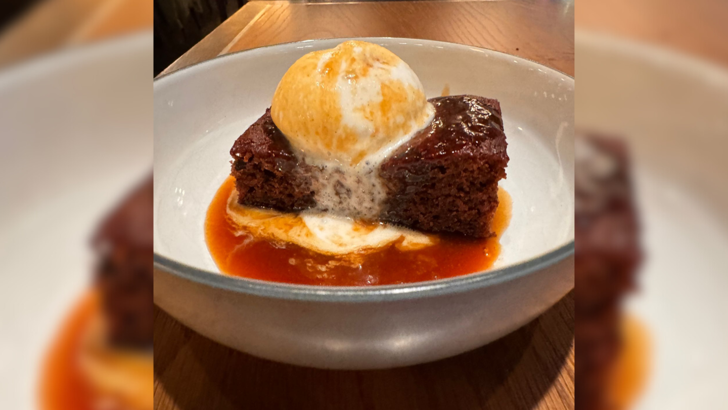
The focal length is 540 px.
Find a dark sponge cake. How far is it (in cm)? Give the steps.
Pixel: (407, 176)
Endpoints: (232, 173), (507, 163)
Size in the image = √((507 - 232)² + (173 - 163)²) = 275 px
Real size ≈ 10.7 cm
Depth = focal length × real size / size in the image = 540 × 10.7 / 275 = 21.0 cm
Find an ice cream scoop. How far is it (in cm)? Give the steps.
Pixel: (349, 103)
Endpoints: (271, 110), (425, 97)
Size in the image = √((425 - 271)² + (110 - 97)²) = 155 px
Real size ≈ 5.9 cm
Depth = focal length × real size / size in the image = 540 × 5.9 / 155 = 20.6 cm
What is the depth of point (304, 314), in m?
0.116
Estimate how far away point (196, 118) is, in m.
0.247
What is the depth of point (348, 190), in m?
0.216
